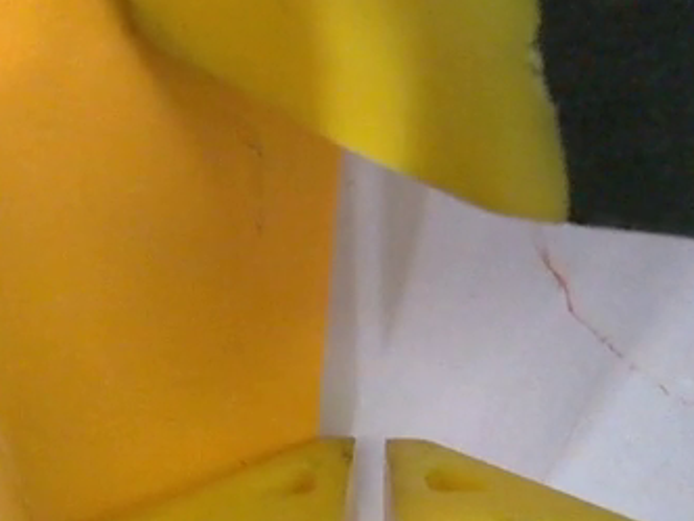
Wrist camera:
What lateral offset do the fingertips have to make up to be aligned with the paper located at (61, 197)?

2.6cm left

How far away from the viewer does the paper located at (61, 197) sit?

6.8cm

